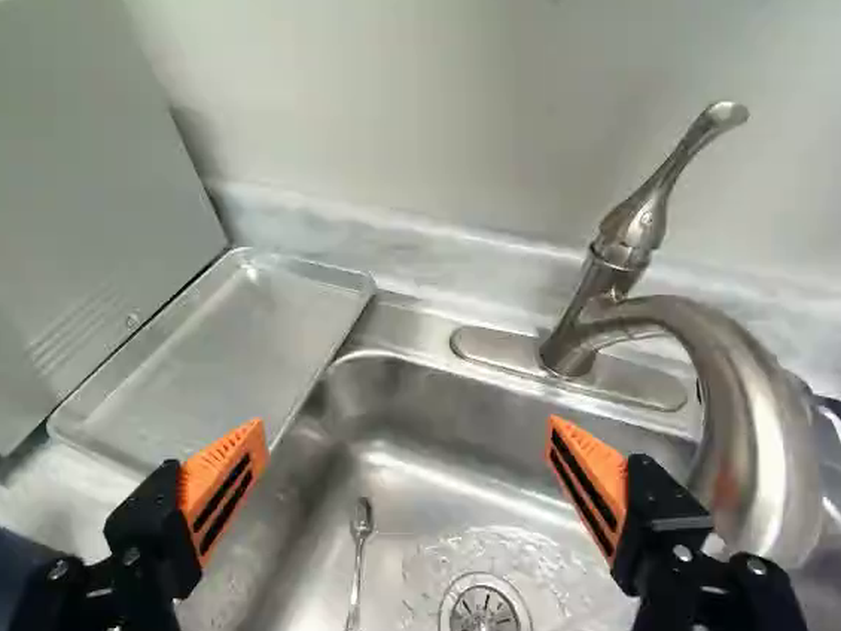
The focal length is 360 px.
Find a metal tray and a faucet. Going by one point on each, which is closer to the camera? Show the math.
Metal tray: at (235, 351), depth ≈ 43.2 cm
Faucet: at (755, 475), depth ≈ 14.9 cm
Compare the depths: 14.9 < 43.2
Closer: faucet
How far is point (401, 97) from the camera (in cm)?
36.0
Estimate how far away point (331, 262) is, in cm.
52.1
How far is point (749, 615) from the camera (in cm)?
8.9
